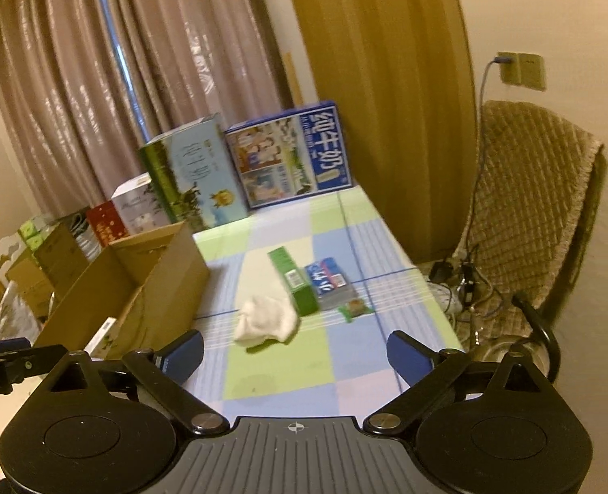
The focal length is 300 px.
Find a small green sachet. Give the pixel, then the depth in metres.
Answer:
[355,308], 0.425 metres

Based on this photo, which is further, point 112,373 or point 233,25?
point 233,25

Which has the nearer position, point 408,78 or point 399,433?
point 399,433

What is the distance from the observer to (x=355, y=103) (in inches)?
29.86

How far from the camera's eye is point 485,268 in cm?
84.3

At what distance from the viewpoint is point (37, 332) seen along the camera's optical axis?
90.7cm

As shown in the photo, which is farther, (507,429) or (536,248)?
(536,248)

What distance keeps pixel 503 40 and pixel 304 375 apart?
90.5 centimetres

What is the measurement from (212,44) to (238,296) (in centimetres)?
138.7

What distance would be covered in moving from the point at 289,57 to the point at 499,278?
1046 mm

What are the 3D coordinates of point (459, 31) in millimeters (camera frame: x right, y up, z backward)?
(472, 655, -652)

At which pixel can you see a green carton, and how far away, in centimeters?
(294, 282), 43.9 centimeters

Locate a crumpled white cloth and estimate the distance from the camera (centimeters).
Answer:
(266, 318), 41.6 centimeters

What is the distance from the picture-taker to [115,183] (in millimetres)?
1543

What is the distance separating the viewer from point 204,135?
647 millimetres

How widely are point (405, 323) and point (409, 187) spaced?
62.7 centimetres

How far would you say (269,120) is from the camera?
681 millimetres

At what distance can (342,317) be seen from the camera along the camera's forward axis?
17.06 inches

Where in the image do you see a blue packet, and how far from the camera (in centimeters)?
(328, 282), 45.8 centimeters

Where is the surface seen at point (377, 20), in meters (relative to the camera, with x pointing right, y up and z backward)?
(0.202, 0.614, -0.637)

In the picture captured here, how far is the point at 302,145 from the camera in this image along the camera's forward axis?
2.346 feet
